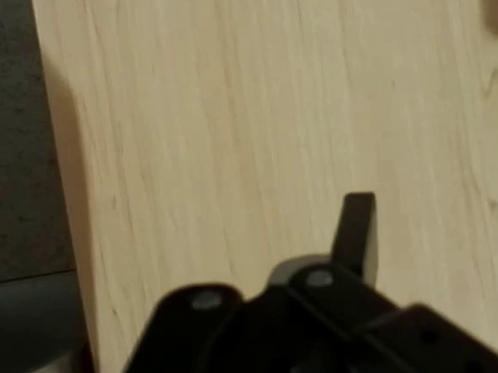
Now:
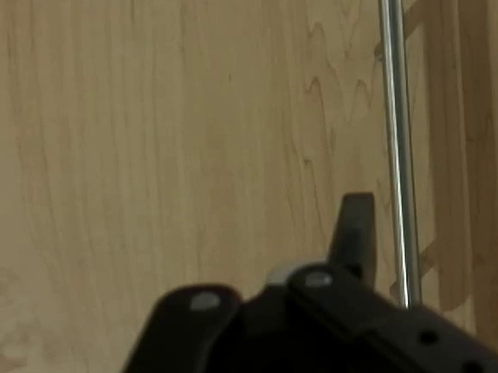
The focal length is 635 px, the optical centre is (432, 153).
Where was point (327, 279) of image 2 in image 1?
on the gripper
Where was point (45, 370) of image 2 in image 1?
hidden
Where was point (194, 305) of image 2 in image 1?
on the gripper
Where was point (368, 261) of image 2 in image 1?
on the gripper
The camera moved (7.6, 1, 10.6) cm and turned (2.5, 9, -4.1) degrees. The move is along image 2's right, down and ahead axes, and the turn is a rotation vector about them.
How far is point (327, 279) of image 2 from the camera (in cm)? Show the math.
In image 1: it moves with the camera, so can't triangulate
Estimated depth ~ 11.5 cm
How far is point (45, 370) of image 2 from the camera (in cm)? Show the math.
In image 1: hidden, so can't triangulate
Estimated depth ~ 30.1 cm
